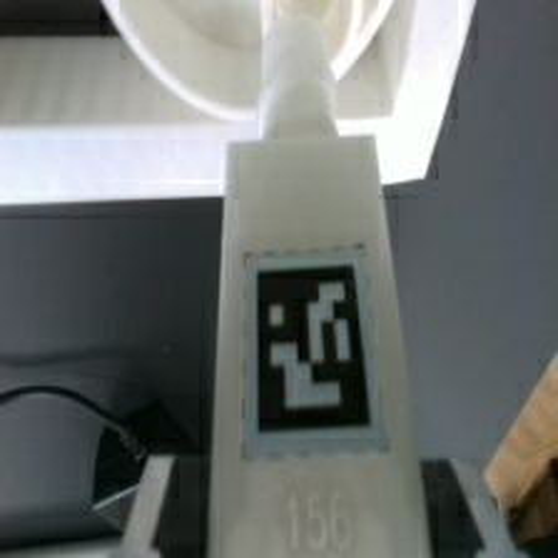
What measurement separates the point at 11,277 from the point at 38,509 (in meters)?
0.178

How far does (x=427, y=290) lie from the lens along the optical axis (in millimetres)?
249

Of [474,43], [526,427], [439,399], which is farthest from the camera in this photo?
[526,427]

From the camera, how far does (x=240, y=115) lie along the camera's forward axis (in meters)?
0.138

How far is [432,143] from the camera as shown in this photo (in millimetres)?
154

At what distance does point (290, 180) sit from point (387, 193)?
0.449 feet

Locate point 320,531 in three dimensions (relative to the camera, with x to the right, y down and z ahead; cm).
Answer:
(0.6, 2.4, 6.4)

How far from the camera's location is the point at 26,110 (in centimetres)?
13.3

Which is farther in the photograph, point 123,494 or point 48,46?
point 123,494

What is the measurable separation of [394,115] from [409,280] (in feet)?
0.358

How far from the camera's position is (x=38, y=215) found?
0.626 ft

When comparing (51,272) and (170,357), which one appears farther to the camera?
(170,357)

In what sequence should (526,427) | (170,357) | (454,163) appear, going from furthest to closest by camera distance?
1. (526,427)
2. (170,357)
3. (454,163)

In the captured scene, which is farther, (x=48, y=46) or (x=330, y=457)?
(x=48, y=46)

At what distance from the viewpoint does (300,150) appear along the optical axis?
3.29 inches

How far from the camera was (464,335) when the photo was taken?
10.92 inches

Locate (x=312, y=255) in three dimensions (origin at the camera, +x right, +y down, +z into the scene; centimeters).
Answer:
(0.6, -0.2, 7.7)

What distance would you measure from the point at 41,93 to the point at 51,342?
0.124 metres

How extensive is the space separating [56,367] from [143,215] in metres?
0.098

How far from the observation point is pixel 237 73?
14.4 cm

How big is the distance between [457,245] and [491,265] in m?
0.030

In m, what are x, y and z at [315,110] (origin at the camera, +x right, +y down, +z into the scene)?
(0.008, -0.022, 0.092)

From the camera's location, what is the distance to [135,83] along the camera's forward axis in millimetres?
142
